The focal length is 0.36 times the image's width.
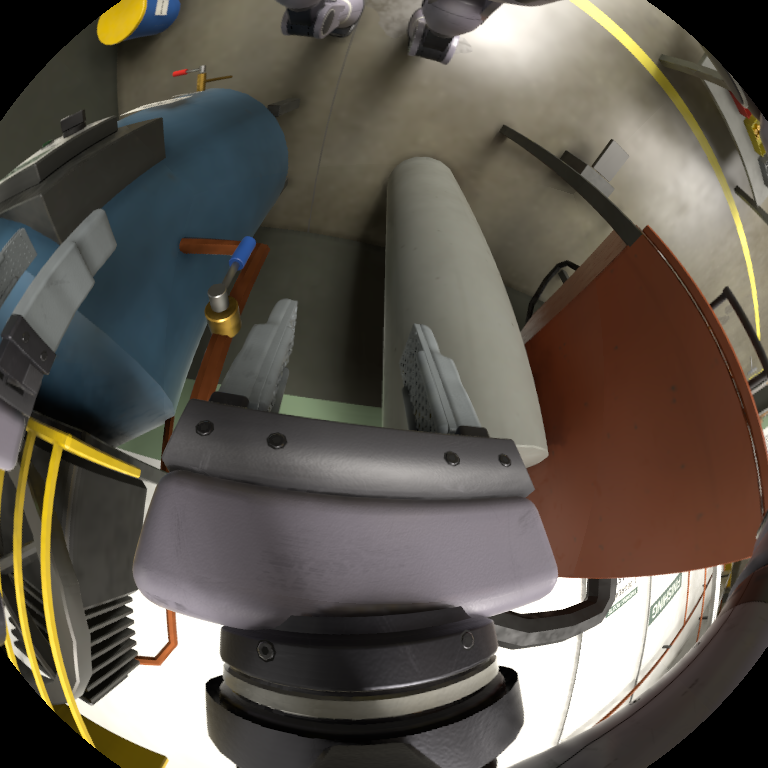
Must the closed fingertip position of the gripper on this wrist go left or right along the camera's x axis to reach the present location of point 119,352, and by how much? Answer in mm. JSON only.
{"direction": "left", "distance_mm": 308}

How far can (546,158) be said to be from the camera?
534 millimetres

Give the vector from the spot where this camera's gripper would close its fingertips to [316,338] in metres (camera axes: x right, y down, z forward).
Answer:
(-0.231, -0.140, 0.855)

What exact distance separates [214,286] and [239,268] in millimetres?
54

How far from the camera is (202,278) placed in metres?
0.404

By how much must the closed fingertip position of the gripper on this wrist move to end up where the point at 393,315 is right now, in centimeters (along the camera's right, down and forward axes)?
(3.7, -11.5, 42.2)

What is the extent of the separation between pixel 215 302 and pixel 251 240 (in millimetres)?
106

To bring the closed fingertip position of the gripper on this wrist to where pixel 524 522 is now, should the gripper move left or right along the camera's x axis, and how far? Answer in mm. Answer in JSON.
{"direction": "right", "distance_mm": 52}

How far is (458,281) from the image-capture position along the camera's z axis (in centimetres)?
50.9

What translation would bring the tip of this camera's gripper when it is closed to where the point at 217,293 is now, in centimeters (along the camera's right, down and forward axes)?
(-14.9, -6.3, 8.7)

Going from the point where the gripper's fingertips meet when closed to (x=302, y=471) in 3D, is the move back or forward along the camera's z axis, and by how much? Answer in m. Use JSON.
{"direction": "back", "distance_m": 0.095}

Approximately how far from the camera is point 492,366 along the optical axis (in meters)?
0.416

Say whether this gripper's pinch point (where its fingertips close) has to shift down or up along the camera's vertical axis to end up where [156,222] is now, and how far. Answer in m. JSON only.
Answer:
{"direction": "up", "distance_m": 0.206}

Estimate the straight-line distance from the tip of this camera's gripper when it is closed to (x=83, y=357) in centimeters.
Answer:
34.3

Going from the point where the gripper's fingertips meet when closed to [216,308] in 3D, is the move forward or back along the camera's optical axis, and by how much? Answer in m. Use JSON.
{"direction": "forward", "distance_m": 0.098}

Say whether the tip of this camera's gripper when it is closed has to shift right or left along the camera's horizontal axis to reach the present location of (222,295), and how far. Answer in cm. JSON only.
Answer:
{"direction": "left", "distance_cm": 14.4}

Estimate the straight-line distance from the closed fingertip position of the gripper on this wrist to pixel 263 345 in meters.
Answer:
0.060

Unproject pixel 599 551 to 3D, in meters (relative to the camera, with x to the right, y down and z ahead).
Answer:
(0.384, 0.298, 0.330)

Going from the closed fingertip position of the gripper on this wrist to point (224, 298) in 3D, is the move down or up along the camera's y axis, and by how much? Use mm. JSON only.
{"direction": "up", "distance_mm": 60}
